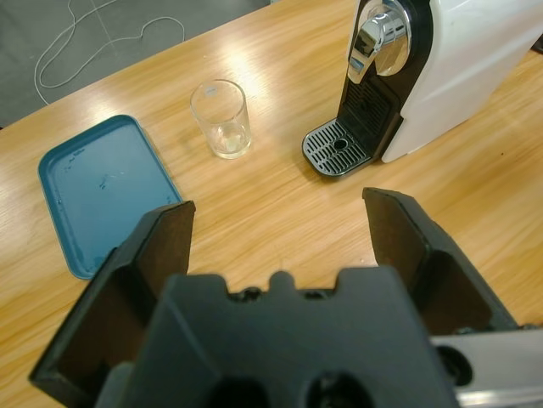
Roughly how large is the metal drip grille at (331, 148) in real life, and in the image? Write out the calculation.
Actual size ≈ 7.9 cm
Endpoints: (316, 128), (348, 171)
Size in the image = √((348 − 316)² + (171 − 128)²) = 54 px
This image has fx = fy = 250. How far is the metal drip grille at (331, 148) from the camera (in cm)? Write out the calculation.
Depth = focal length × actual size / size in the image = 250 × 7.9 / 54 = 36.6 cm
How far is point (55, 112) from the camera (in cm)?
43.7
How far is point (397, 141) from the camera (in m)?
0.317
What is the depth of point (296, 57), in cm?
45.3
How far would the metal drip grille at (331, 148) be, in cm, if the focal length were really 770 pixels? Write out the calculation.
Depth = focal length × actual size / size in the image = 770 × 7.9 / 54 = 112.6 cm
